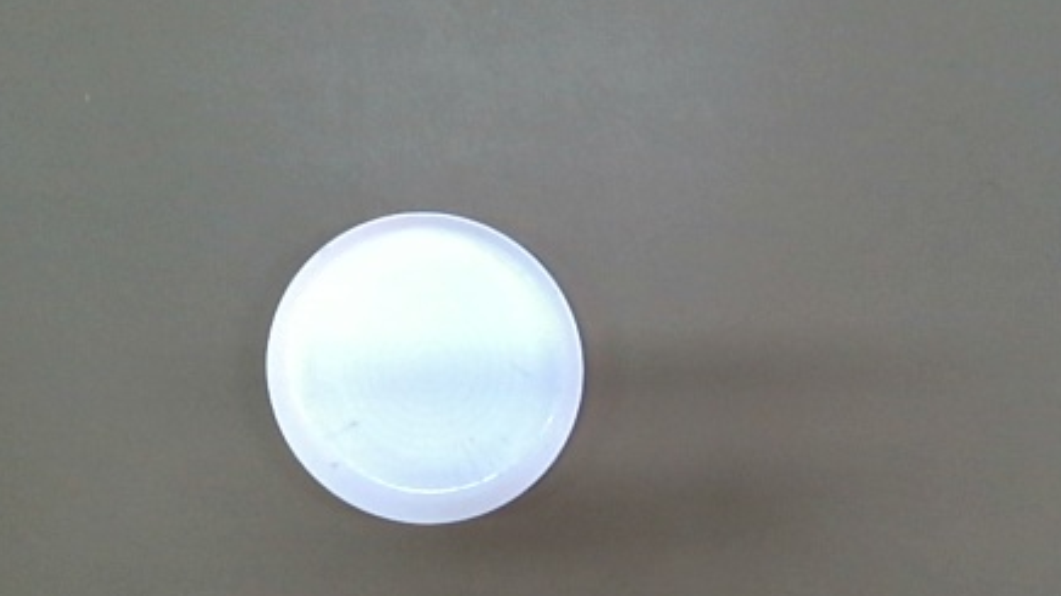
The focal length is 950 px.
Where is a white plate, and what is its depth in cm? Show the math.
Pixel: (427, 368)
Edges: (266, 368), (582, 368)
Size in pixels = 582 - 266 = 316 px
Actual size ~ 18.6 cm
Distance from the camera = focal length * actual size / size in pixels = 950 * 18.6 / 316 = 55.9 cm
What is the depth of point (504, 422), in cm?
57.0
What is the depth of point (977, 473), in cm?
57.9
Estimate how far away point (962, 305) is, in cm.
56.3
